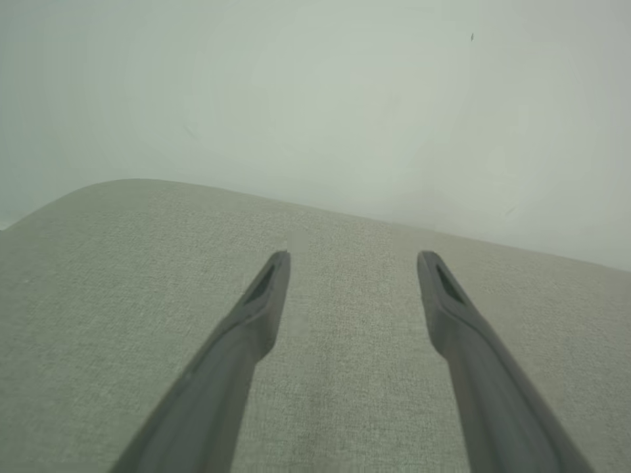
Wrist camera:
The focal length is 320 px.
Compared to pixel (242, 382), how much farther from the lens is pixel (419, 50)? (Unit: inches)
14.0 inches

Which is more close to camera, pixel (203, 383) or pixel (240, 54)?
pixel (203, 383)

Between pixel (67, 227) and pixel (67, 102), which is further from where the shot was taken?
pixel (67, 102)

If I'm looking through this camera, how far away is pixel (436, 175)? (Unit: inches)
20.5 inches

